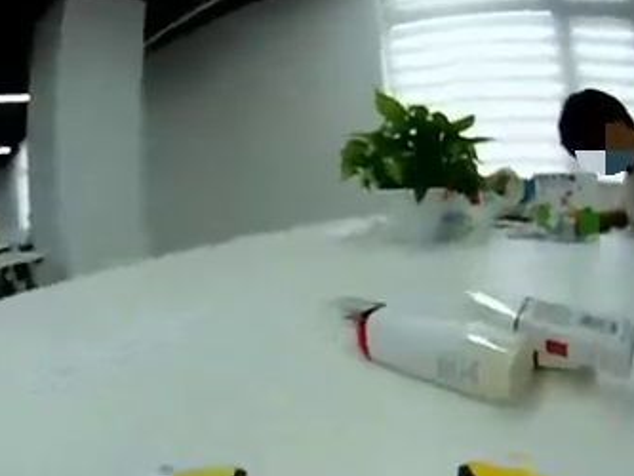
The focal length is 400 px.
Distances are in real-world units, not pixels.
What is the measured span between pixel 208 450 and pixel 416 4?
2794 millimetres

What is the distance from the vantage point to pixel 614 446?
15.0 centimetres

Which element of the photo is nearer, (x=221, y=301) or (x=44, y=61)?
(x=221, y=301)

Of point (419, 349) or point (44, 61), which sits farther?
point (44, 61)

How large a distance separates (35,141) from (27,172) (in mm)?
295

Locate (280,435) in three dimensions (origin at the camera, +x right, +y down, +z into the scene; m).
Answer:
(-0.022, 0.112, 0.211)

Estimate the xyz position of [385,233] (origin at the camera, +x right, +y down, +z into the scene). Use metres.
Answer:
(0.193, -0.014, 1.130)

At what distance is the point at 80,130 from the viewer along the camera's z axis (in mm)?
2445

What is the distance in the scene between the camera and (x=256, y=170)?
2943 mm

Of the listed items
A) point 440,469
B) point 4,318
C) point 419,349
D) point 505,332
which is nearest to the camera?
point 440,469

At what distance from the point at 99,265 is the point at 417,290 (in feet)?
8.795

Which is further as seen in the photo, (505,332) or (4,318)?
(4,318)

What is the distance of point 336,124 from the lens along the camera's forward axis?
102.71 inches

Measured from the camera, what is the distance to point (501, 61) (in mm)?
2110

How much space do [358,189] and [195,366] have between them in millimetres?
2325

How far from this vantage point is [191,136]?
326.4cm

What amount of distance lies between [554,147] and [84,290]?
2332 millimetres

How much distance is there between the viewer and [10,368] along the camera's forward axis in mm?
310

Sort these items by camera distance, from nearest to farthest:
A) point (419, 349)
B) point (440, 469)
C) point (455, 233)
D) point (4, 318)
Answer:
point (440, 469), point (419, 349), point (4, 318), point (455, 233)

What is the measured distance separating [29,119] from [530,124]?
3595 millimetres

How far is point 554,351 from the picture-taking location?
0.717 ft

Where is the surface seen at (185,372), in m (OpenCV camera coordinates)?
(-0.108, 0.106, 0.302)

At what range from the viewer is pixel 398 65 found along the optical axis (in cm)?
242.8
